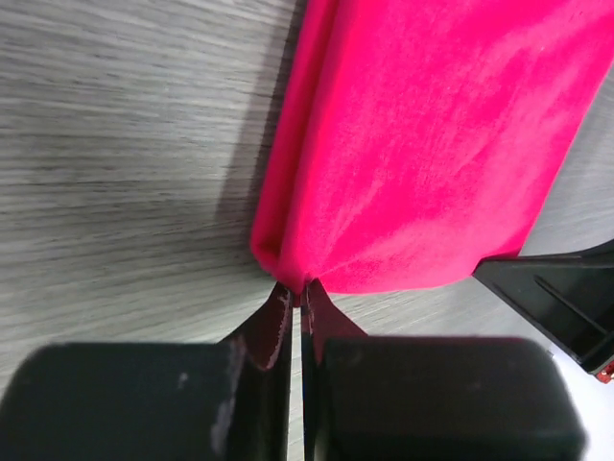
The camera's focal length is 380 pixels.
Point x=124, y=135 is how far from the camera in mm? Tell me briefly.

Approximately 95 mm.

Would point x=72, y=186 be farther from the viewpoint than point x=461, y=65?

no

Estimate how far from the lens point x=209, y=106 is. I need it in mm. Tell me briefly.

Maybe 104 mm.

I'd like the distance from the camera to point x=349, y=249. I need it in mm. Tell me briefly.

Maybe 152 mm.

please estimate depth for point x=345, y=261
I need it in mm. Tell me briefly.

155 mm from the camera.

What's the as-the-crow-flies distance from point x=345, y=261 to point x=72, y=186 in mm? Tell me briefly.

My estimate is 99 mm.

